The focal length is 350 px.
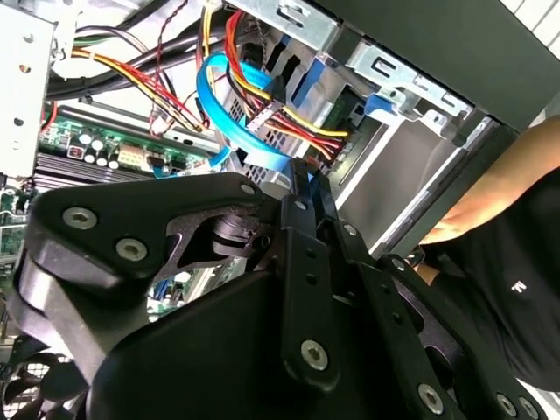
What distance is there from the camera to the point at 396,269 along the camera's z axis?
11.7cm

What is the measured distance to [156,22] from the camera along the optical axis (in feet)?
0.82

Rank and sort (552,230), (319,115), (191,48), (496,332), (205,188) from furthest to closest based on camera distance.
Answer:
(496,332), (552,230), (191,48), (319,115), (205,188)

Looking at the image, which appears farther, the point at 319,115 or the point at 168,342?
the point at 319,115

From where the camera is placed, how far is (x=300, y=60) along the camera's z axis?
0.693 ft

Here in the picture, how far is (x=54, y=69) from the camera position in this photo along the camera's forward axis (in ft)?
0.67

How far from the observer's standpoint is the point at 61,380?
0.32m

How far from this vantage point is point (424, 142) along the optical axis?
23.4 centimetres

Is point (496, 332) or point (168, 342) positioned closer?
point (168, 342)

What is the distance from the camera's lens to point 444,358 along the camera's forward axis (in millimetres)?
97

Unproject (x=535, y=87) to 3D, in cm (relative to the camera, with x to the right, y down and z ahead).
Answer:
(12.9, -6.1, 17.2)

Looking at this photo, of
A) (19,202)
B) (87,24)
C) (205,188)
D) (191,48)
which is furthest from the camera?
(19,202)

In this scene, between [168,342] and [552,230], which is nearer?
[168,342]

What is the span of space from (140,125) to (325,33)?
21.2 centimetres

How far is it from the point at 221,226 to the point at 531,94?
173mm

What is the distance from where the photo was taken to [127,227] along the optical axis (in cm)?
7.5

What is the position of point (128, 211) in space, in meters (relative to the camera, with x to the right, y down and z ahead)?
(-0.035, 0.001, 0.079)

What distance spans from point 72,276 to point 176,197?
0.03 metres

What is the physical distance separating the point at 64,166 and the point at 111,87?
0.10 metres

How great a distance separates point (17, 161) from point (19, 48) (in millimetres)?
43

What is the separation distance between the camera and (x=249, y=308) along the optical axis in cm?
7.8

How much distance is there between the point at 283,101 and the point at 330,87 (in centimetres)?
4.6

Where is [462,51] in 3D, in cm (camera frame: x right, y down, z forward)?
(7.8, -6.7, 14.6)
